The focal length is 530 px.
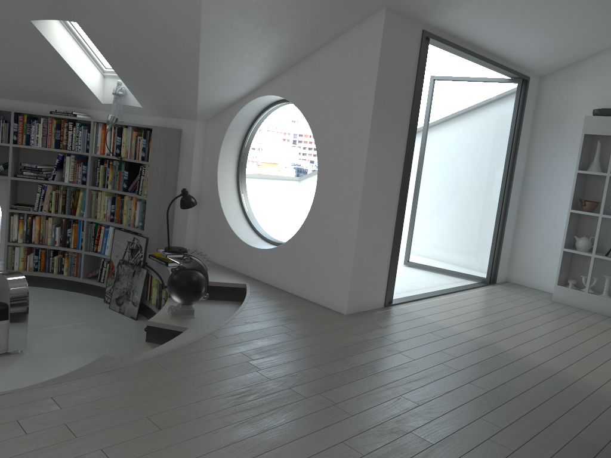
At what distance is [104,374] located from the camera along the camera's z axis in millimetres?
2795

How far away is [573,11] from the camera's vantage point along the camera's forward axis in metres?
4.67

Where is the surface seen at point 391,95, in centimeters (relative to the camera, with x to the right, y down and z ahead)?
(70, -96, 428)

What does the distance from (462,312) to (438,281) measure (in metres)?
1.19

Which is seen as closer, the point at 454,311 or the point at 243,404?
the point at 243,404

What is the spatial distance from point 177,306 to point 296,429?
2.18m

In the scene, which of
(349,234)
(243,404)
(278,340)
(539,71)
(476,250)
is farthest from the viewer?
(476,250)

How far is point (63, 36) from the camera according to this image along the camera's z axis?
5.55 m

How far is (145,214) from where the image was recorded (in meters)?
5.72

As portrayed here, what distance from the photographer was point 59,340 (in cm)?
486

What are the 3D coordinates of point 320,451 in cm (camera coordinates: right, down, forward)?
(6, 105, 232)

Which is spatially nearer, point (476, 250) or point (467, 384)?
point (467, 384)

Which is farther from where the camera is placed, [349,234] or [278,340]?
[349,234]

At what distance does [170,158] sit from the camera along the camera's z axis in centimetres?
581

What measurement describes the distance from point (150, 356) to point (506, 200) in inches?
179

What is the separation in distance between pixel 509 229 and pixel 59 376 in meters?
4.97

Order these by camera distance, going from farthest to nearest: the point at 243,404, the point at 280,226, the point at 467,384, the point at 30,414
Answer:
the point at 280,226
the point at 467,384
the point at 243,404
the point at 30,414

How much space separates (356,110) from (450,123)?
2422 centimetres

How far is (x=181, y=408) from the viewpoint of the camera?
2.55 metres

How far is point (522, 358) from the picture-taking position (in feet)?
12.5

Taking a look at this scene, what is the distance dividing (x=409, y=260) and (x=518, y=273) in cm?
2102

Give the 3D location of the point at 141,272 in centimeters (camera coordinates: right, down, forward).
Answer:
(-175, 64, 564)

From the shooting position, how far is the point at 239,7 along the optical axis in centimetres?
372
